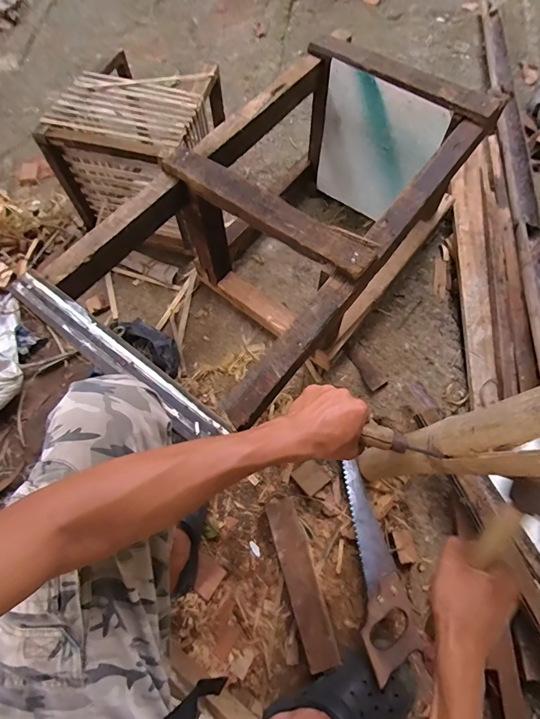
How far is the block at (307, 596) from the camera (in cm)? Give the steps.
Edges: (278, 499), (327, 670)
Physical span: about 33.4 cm
Apparent span = sqrt((327 - 278)^2 + (670 - 499)^2) = 178 px
Focal length: about 400 px
Distance from the camera = focal length * physical span / apparent span = 400 * 33.4 / 178 = 75.1 cm
